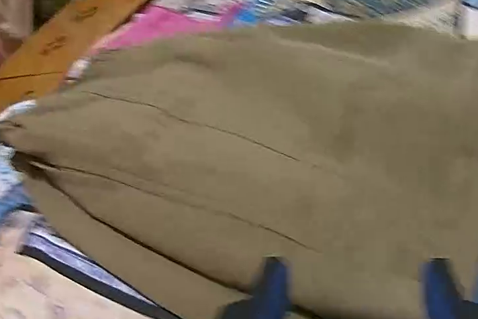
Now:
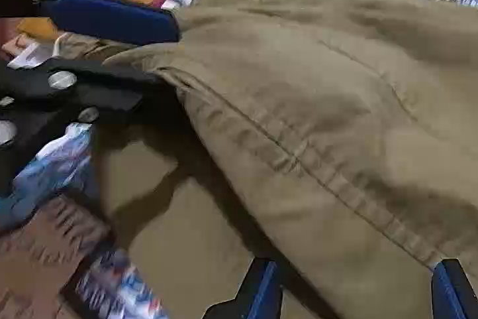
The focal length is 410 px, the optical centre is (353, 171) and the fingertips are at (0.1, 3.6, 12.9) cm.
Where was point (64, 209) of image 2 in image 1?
[17, 217]
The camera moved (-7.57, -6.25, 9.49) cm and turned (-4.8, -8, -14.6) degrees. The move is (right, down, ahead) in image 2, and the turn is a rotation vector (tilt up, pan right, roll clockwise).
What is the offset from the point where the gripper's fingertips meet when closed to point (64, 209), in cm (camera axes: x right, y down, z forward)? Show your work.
Same point in image 1: (17, 217)
Lens distortion: too large to triangulate
Depth ~ 15.2 cm
Right of the camera ~ -13.2 cm
Down from the camera ~ 1.8 cm
Offset = (right, down, depth) - fingertips = (-13.2, 1.8, 15.2) - (0.1, 3.6, 12.9) = (-13.3, -1.8, 2.3) cm
Between the fingers? no
